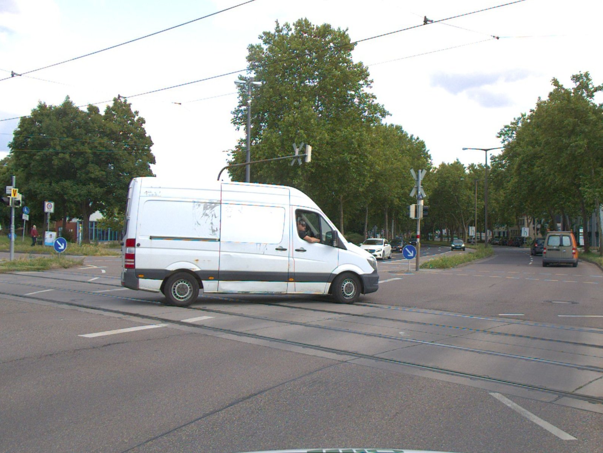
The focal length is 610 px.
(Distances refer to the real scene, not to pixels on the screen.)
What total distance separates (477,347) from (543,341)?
1265mm

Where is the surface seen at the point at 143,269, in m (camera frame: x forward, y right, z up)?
(12.45, -3.20, -0.83)

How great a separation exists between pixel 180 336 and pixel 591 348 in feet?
19.4

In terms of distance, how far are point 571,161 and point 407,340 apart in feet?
127

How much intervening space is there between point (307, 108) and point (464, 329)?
127 feet

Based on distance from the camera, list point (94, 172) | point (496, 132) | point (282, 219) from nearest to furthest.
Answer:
point (282, 219) < point (94, 172) < point (496, 132)

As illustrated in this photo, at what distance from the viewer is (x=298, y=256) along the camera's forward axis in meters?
13.3

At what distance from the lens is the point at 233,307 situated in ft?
41.6

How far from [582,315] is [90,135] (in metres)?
47.0

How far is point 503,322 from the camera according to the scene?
10.9 metres

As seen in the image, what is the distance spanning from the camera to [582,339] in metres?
9.27

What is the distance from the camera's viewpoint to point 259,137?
4717 cm

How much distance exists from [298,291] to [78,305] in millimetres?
4540

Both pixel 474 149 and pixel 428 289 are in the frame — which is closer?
pixel 428 289

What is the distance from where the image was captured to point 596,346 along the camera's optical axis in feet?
28.3

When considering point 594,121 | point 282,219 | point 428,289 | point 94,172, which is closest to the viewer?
point 282,219

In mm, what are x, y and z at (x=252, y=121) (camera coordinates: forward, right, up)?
(50018, -4028, 8189)

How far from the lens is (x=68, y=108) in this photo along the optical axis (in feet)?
173

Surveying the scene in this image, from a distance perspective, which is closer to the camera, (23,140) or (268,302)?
(268,302)

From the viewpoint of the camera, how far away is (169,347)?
8008mm

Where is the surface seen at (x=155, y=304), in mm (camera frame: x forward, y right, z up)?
(12876, -3045, -1563)

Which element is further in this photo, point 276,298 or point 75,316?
point 276,298

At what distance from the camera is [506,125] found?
6884 centimetres
